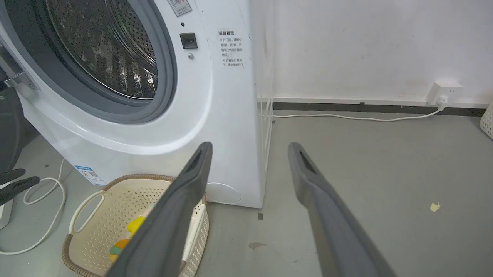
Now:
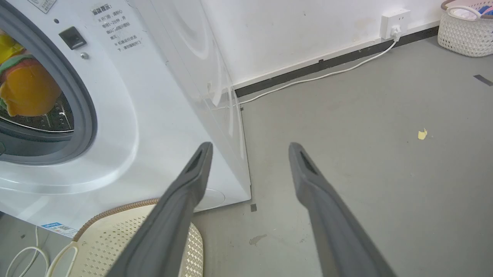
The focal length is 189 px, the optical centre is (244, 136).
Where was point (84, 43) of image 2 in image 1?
[195, 47]
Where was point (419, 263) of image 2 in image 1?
out of view
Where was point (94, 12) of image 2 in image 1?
[220, 33]
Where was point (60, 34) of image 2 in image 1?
[180, 35]
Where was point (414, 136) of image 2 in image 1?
[426, 206]
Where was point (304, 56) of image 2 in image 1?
[348, 94]
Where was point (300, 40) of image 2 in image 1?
[350, 79]
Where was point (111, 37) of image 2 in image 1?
[222, 54]
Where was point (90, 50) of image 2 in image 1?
[197, 53]
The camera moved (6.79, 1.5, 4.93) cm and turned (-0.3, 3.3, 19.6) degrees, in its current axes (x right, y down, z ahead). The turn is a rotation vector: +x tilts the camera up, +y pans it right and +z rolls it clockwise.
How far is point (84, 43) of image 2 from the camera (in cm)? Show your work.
Match in image 1: (195, 47)
Lens distortion: too large to triangulate
Depth ≈ 22.4 cm
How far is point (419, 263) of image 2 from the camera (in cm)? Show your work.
Match in image 1: out of view, so can't triangulate
Depth ≈ 33.7 cm
